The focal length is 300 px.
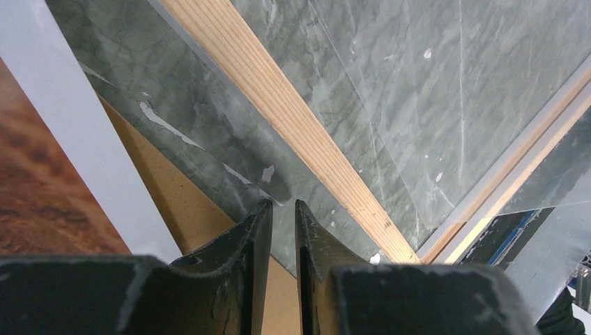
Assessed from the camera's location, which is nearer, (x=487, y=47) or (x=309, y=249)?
(x=309, y=249)

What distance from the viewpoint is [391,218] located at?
0.697 feet

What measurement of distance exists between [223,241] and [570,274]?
0.838 m

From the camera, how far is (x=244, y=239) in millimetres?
93

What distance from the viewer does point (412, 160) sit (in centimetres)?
19.9

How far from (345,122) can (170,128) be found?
0.282 feet

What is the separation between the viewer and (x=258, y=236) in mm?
99

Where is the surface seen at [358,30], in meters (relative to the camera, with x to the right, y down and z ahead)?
(0.030, -0.065, 0.140)

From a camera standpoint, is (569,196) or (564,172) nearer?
(564,172)

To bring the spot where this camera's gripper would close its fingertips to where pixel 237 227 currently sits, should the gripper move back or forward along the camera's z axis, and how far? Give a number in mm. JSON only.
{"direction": "back", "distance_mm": 46}

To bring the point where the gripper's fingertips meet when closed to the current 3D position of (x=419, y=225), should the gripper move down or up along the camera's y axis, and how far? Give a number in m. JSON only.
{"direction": "down", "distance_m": 0.027}

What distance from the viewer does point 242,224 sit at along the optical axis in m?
0.107

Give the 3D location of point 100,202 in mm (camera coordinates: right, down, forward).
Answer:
(-69, 11, 105)

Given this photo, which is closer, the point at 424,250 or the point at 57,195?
the point at 57,195

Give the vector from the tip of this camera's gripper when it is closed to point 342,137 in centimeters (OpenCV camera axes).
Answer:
(3.2, -3.5, 1.1)

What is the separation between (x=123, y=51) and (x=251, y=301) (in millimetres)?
89

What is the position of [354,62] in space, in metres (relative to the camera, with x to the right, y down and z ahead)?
(0.029, -0.052, 0.145)

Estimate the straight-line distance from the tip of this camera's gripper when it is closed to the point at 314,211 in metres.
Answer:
0.029

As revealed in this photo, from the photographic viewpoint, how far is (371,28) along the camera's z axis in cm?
14.2

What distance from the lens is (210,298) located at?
0.047 m

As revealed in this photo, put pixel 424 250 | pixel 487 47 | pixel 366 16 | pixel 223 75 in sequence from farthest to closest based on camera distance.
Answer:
pixel 424 250, pixel 487 47, pixel 366 16, pixel 223 75

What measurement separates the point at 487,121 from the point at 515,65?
0.042 meters

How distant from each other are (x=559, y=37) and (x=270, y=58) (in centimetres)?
24.8

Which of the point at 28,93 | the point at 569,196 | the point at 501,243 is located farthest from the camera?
the point at 569,196

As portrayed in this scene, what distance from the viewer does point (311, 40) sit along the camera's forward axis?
0.130 metres

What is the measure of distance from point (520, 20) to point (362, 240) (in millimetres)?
181

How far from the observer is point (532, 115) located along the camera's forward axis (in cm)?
25.9
